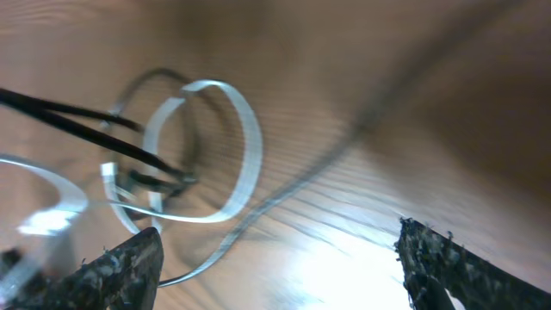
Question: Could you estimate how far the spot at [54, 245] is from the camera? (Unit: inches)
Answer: 15.7

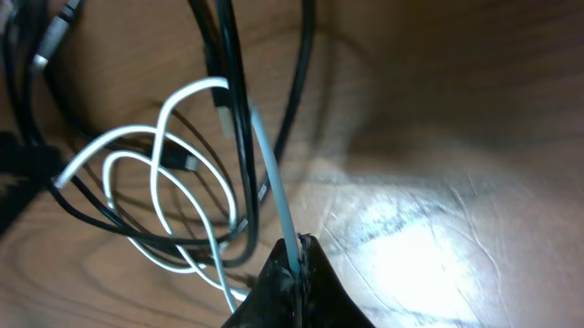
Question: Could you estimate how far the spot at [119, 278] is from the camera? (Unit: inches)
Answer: 8.7

